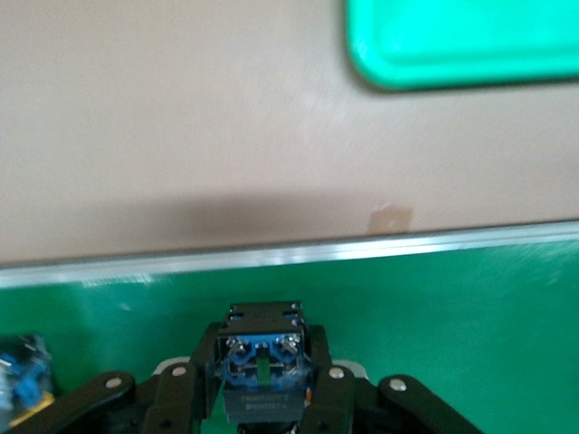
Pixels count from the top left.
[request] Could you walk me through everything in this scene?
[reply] A black mechanical gripper with blue and metallic parts reaches in from the bottom, over a shiny green surface with a silvery edge. Beyond that edge is a plain beige surface with a small tan patch near the edge, and part of a bright green object with a rounded corner sits at the top right. A blurry blue, black and yellow item is partly visible at the lower left.
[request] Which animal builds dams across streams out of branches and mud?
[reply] Beavers build dams out of branches and mud.
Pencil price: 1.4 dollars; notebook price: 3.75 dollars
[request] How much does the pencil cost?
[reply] The pencil costs 1.4 dollars.
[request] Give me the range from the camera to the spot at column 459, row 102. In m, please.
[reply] Around 0.230 m
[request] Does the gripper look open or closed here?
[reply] It looks closed.
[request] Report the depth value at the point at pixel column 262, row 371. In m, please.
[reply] Around 0.132 m
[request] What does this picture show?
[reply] It shows a close view of a black robotic gripper above a green surface, with a beige area and part of a bright green object beyond it.
